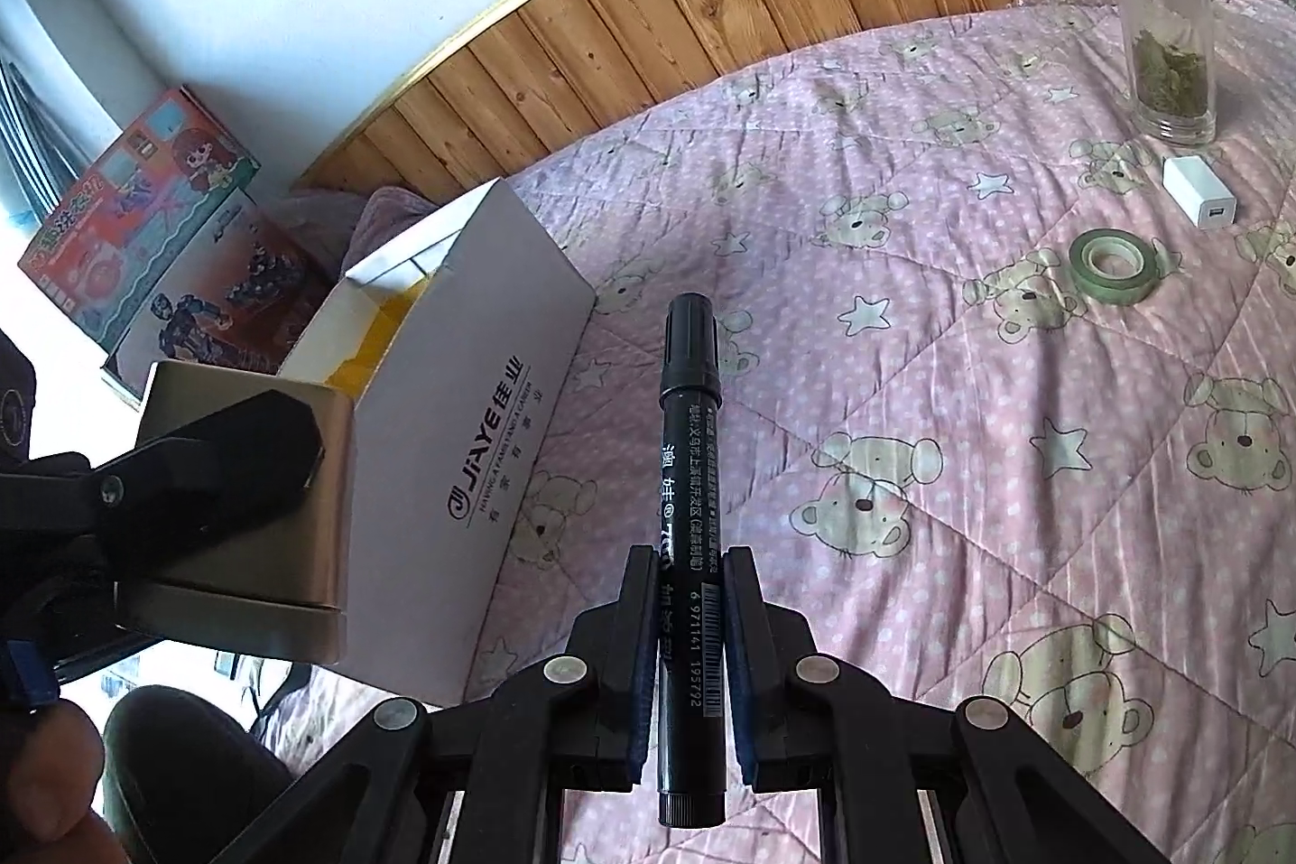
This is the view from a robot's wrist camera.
Set the gripper width for the black marker at (685, 512): how wide is it?
13mm

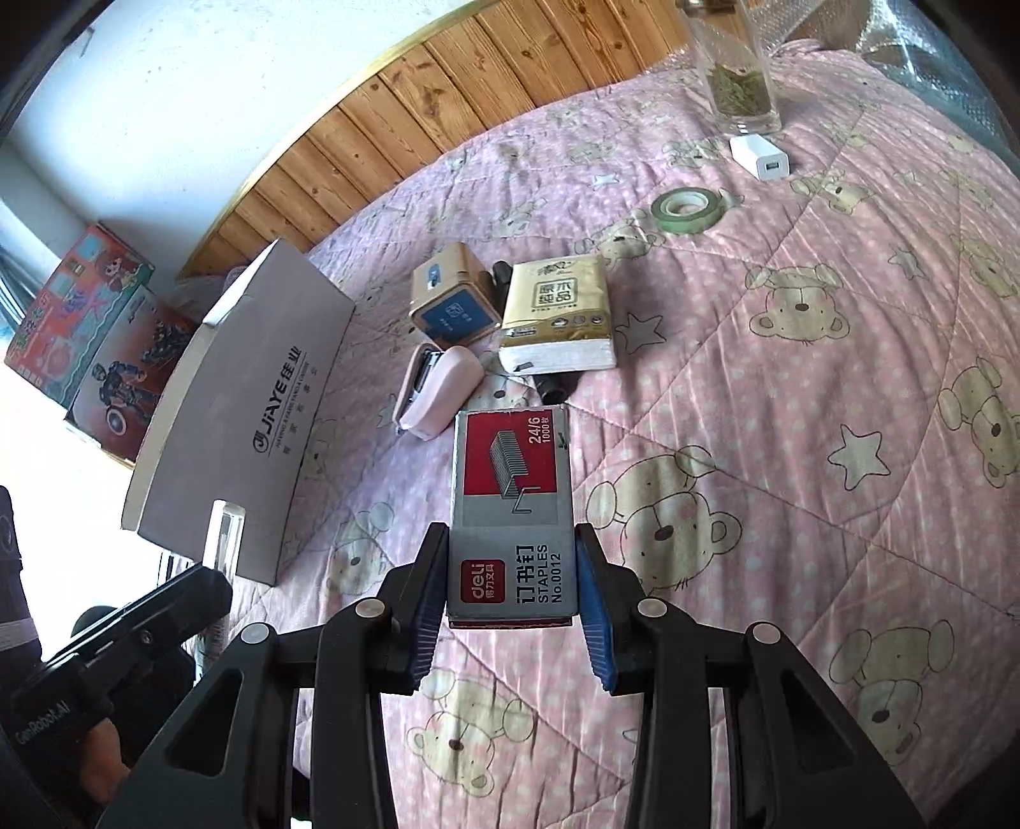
Set the gripper width for the staple box at (510, 503): how wide is it?
37mm

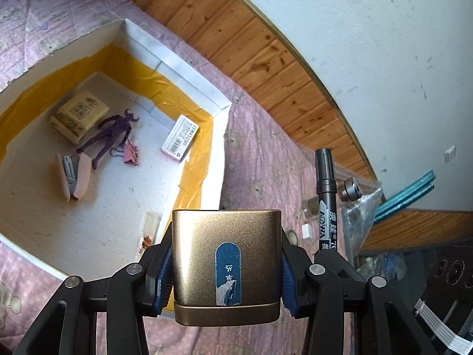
Set the gripper width for the eraser at (180, 138): how wide is it?
40mm

